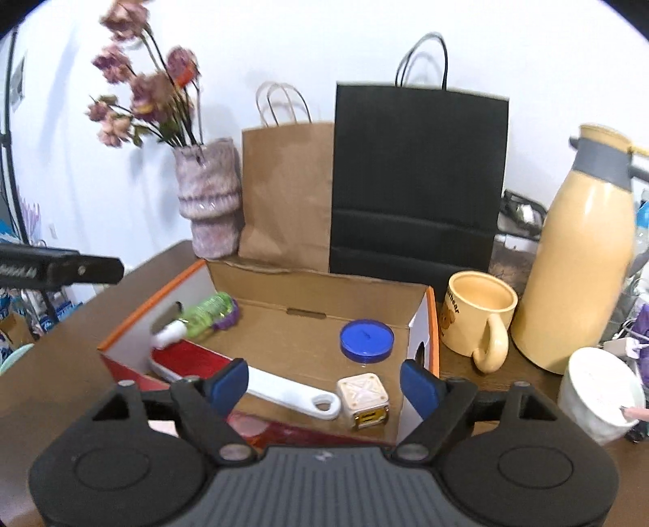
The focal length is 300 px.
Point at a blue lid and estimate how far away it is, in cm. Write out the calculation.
Location: (366, 341)
Opposite edges: (340, 341), (393, 341)
Size in pixels = 393 - 340 = 53 px
True size: about 6.4 cm
Distance = focal length * true size / size in pixels = 300 * 6.4 / 53 = 36.2 cm
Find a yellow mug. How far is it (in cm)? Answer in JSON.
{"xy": [487, 311], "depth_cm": 30.6}
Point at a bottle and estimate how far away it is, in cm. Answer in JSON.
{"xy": [199, 317], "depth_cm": 34.9}
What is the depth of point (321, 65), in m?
0.43
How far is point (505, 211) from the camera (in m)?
0.38
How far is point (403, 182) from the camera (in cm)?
39.9
